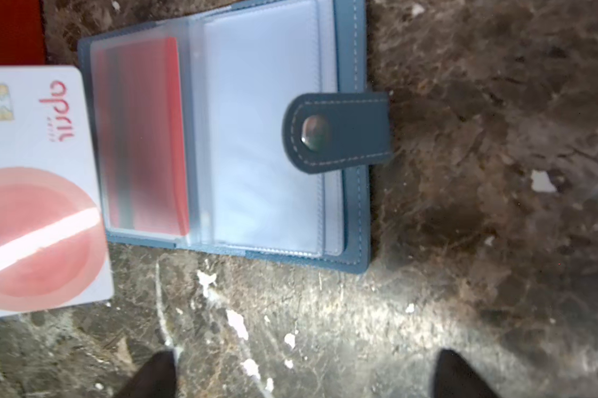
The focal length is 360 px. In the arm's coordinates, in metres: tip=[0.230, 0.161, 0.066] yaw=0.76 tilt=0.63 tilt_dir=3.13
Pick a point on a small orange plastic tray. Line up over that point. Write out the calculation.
Small orange plastic tray: pixel (4, 6)
Spot straight below the gripper: (362, 294)
Error right in the image: about -0.193 m
Error up in the image: about 0.128 m
Image right, in the arm's axes = (cos(yaw), sin(yaw)) = (cos(0.76), sin(0.76)) = (0.725, 0.689)
Image up, in the arm's axes = (-sin(yaw), cos(yaw)) = (-0.689, 0.725)
Move = error right * image right + error up * image up = -0.193 * (0.725, 0.689) + 0.128 * (-0.689, 0.725) = (-0.228, -0.040) m
Goal = tip + move = (0.230, 0.161) + (-0.228, -0.040) = (0.002, 0.121) m
Distance to move = sqrt((-0.228)^2 + (-0.040)^2) = 0.231 m
Lined up to begin with (within 0.02 m)? 0.231 >= 0.02, so no
